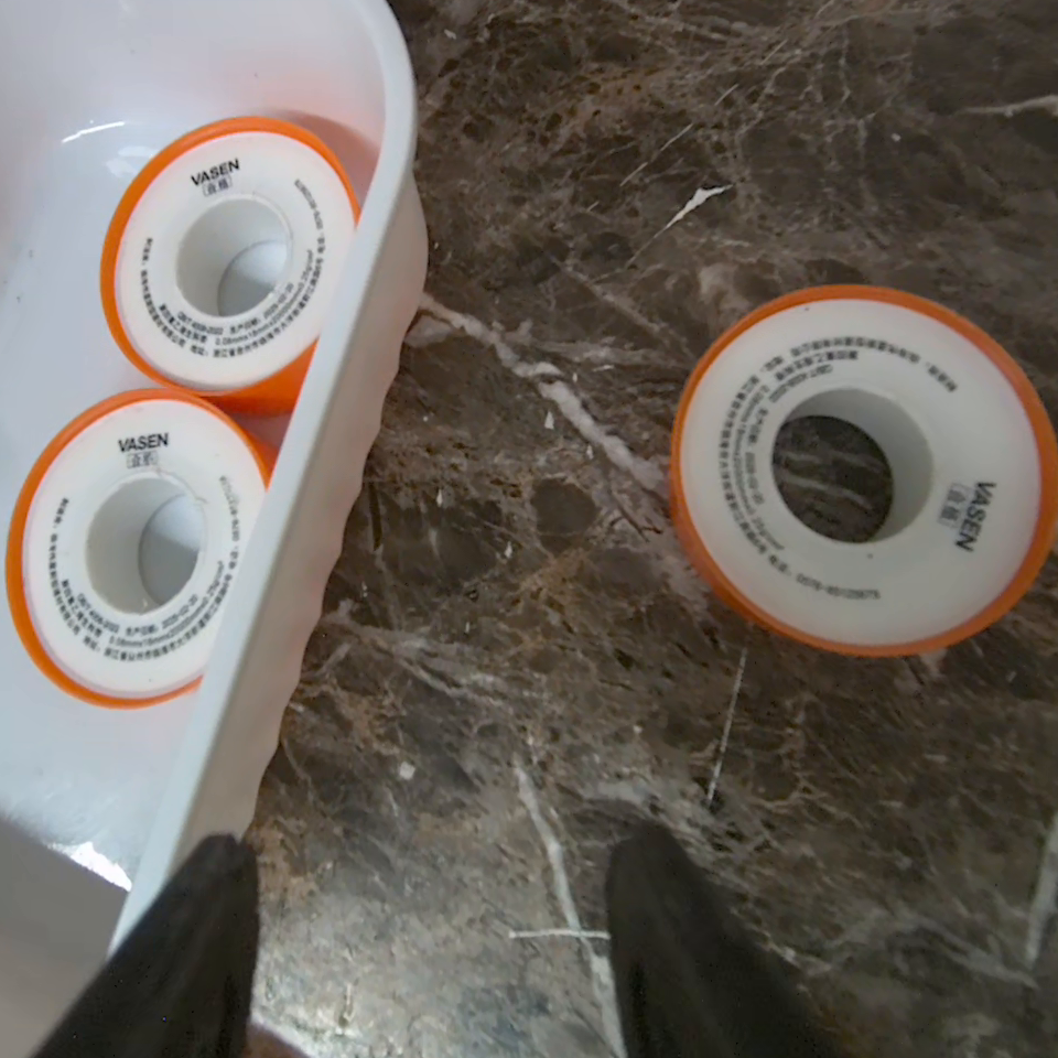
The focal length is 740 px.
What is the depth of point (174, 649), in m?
0.17
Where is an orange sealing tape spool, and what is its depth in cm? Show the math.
Pixel: (872, 356)
Edge pixels: (822, 646), (910, 295)
Apparent size = sqrt((910 - 822)^2 + (646 - 295)^2) = 362 px
Physical size: about 7.1 cm
Depth = focal length * physical size / apparent size = 740 * 7.1 / 362 = 14.5 cm
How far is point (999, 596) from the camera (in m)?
0.14
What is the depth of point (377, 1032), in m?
0.17
